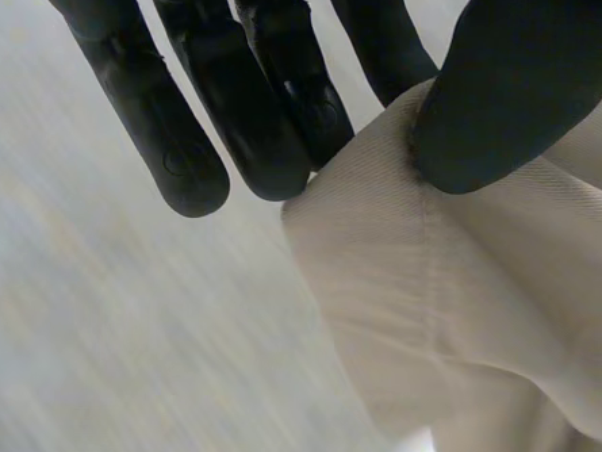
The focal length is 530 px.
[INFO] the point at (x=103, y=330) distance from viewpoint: 60.5 centimetres
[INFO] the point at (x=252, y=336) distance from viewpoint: 61.8 centimetres
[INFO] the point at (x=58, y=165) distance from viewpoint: 62.7 centimetres
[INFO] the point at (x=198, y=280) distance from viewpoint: 62.2 centimetres
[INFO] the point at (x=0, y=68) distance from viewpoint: 63.6 centimetres
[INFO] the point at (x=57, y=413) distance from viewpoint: 58.9 centimetres
